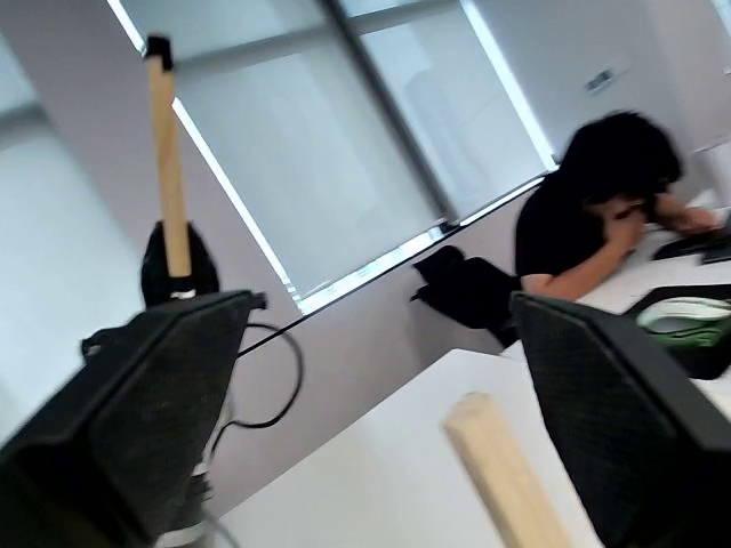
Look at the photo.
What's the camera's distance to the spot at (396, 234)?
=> 2118 millimeters.
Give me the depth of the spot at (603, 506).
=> 68 millimeters.
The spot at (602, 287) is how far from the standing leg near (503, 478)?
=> 848 millimeters.
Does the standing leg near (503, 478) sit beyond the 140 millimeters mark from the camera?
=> Yes.
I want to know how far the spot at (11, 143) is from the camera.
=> 1490 millimeters.
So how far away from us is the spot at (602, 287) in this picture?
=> 875 millimeters.
